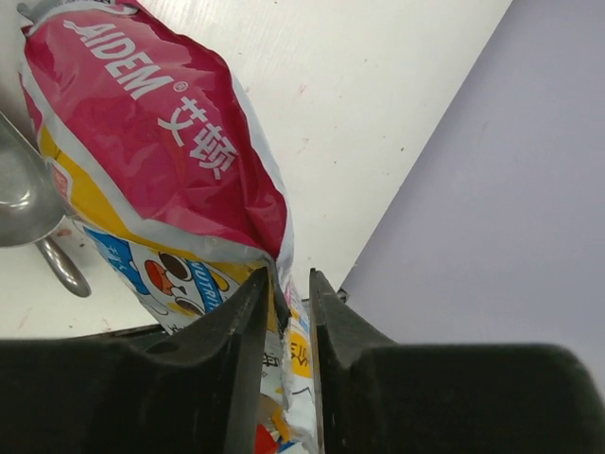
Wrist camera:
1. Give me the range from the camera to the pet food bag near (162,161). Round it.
About 7 in.
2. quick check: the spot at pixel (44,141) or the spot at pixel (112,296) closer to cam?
The spot at pixel (44,141).
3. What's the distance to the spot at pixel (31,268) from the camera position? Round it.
About 15 in.
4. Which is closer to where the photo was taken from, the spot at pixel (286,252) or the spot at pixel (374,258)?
The spot at pixel (286,252).
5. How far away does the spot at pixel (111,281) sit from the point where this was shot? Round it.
About 18 in.
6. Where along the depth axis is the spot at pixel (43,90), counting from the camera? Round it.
About 8 in.
